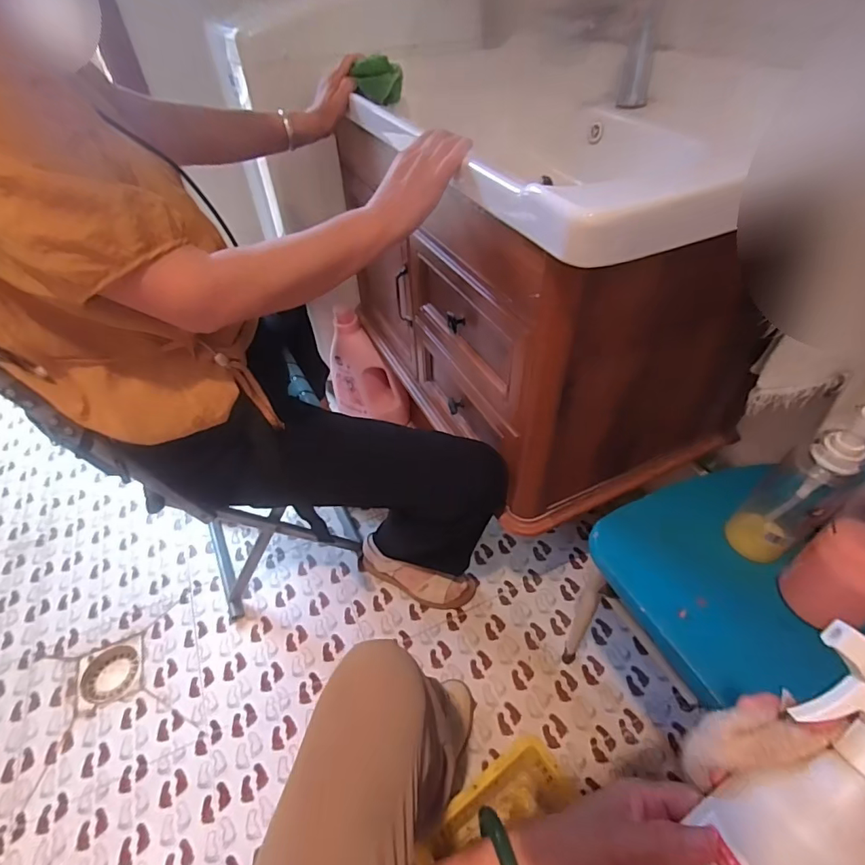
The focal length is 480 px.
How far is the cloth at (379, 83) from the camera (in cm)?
79.5
